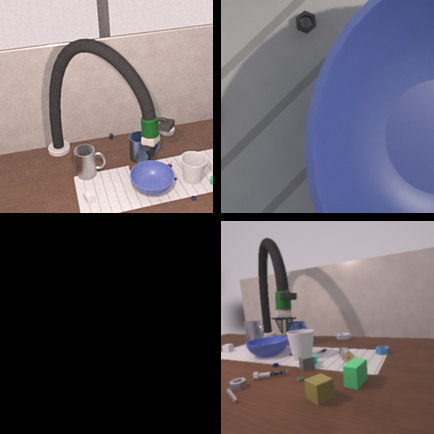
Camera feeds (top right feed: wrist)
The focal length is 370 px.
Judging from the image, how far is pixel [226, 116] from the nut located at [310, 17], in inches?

2.6 inches

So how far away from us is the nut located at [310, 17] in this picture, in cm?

19.1 centimetres

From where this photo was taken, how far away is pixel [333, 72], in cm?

15.9 centimetres

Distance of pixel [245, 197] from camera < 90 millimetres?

nope

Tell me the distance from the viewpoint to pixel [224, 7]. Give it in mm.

188 millimetres

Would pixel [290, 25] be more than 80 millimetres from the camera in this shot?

yep

